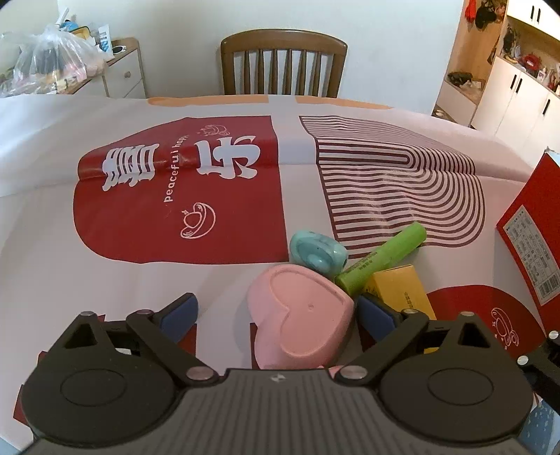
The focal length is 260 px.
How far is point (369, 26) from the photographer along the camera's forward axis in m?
0.720

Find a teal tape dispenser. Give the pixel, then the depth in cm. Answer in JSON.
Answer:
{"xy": [317, 252], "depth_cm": 16.5}

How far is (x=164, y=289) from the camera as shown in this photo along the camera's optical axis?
16.0cm

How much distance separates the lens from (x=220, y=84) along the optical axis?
89.1 centimetres

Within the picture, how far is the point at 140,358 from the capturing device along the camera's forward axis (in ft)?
0.202

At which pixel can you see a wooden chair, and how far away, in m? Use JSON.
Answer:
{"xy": [283, 40], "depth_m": 0.742}

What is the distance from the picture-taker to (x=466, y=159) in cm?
26.5

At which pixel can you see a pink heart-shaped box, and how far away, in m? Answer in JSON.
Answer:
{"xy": [301, 318], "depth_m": 0.135}

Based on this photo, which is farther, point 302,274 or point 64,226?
point 64,226

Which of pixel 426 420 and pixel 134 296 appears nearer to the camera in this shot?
pixel 426 420

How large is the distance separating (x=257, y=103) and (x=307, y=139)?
0.138 meters

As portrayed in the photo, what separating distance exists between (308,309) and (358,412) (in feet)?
0.303

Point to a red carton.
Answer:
[535,237]

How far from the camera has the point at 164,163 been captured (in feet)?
0.756

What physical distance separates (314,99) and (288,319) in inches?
13.17

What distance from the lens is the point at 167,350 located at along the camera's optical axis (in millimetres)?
68

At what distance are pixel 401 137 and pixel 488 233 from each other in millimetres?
160

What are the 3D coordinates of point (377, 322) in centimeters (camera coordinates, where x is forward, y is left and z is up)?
(11.0, -4.6, -4.1)

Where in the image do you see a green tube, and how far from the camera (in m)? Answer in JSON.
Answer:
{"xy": [381, 259], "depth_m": 0.167}

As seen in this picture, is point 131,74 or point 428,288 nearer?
point 428,288

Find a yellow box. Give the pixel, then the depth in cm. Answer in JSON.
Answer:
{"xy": [398, 289], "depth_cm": 13.7}

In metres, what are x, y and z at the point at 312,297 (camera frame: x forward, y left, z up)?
(0.143, -0.020, -0.036)

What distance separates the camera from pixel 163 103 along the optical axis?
0.338m
